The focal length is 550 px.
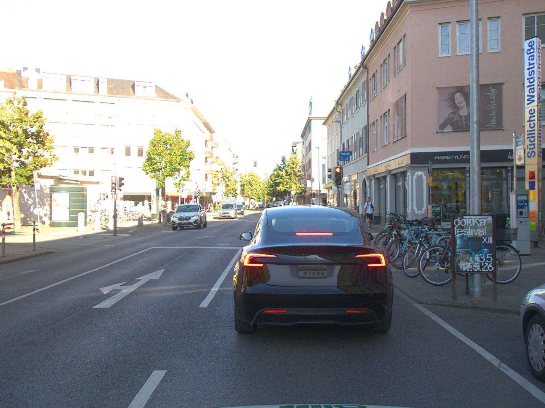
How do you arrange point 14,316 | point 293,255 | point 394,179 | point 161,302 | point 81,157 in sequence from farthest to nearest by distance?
point 81,157 → point 394,179 → point 161,302 → point 14,316 → point 293,255

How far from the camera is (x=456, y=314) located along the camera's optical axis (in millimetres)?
7399

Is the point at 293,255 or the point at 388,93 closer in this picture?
the point at 293,255

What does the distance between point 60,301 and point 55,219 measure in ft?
97.6

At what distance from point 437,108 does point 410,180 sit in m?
3.58

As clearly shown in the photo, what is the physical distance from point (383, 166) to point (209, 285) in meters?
25.3

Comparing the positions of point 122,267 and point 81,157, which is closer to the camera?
point 122,267

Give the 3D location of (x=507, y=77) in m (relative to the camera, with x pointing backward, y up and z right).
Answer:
(-25.59, 5.73, 11.10)

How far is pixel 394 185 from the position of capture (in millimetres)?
32154

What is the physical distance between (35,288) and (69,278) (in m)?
1.43

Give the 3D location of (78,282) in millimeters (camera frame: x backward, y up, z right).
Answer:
(-11073, -1489, -3840)

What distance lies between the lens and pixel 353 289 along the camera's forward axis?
5.65 meters

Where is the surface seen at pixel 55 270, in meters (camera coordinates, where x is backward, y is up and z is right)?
(-13.67, -1.54, -5.30)

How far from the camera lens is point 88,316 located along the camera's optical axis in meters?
7.59

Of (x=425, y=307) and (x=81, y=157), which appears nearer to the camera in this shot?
(x=425, y=307)

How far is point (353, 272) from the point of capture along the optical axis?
560 cm

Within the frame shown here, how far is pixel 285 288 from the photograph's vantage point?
18.3ft

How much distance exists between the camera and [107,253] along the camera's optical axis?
58.9 feet

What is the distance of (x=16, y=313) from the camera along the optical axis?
7.93 metres

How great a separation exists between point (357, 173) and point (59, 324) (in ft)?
128

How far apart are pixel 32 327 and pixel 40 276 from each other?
5855mm

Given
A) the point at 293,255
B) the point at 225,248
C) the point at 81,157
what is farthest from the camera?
the point at 81,157

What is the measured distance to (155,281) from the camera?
431 inches
